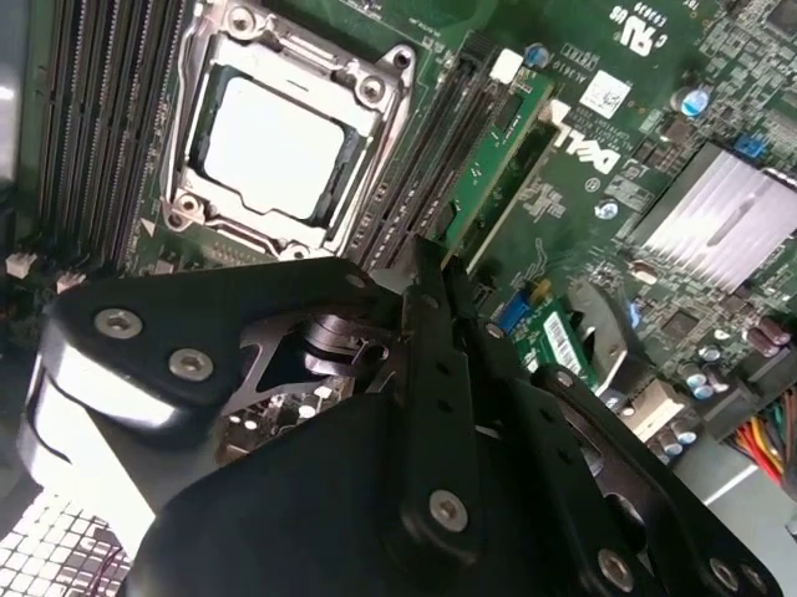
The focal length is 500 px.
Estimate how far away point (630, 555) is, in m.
0.071
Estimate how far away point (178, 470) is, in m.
0.071
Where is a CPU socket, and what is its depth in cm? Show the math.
Location: (289, 123)
Edge pixels: (251, 247), (307, 31)
Apparent span = √((307 - 251)² + (247 - 31)²) = 223 px
Real span ≈ 8.2 cm
Depth = focal length × real span / apparent span = 500 × 8.2 / 223 = 18.4 cm
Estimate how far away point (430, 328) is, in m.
0.112
